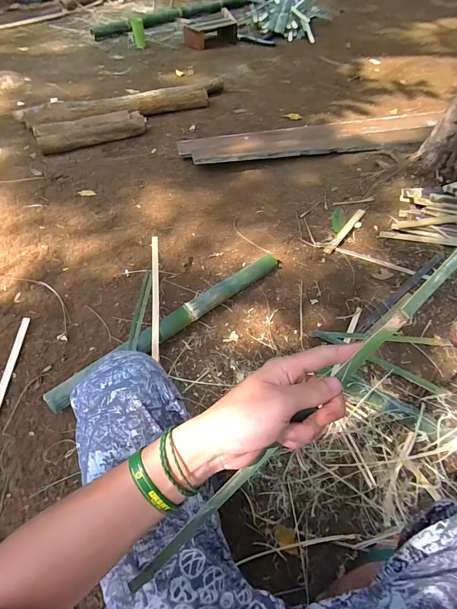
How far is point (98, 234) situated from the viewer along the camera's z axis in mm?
1195

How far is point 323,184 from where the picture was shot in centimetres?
135.5

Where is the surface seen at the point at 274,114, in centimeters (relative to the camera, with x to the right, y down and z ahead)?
(25.1, -104.0, 177.0)

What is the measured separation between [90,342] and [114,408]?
2.033 feet

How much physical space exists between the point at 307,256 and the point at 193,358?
53.4cm

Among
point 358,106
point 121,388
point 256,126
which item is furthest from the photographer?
point 358,106

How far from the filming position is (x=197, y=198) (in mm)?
1324

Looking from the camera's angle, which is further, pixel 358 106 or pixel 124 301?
pixel 358 106

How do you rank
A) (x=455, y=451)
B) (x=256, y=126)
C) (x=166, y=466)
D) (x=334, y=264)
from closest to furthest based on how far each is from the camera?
(x=166, y=466) < (x=455, y=451) < (x=334, y=264) < (x=256, y=126)

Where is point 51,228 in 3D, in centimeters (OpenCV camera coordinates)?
(-65.5, -28.3, 119.8)

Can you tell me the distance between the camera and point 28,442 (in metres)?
0.770

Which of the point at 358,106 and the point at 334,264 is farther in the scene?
the point at 358,106

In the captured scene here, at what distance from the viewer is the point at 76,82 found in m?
2.012

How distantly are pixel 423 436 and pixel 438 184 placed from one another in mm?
932

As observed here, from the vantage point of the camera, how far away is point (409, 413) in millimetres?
774

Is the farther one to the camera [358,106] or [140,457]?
[358,106]

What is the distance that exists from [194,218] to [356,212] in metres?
0.610

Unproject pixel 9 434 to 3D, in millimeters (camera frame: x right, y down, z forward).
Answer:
(-529, 314, 781)

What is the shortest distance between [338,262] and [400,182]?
423 mm

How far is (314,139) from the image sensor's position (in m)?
1.552

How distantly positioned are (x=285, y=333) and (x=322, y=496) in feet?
1.373

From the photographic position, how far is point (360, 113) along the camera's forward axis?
73.74 inches

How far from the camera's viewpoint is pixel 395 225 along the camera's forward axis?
1148mm
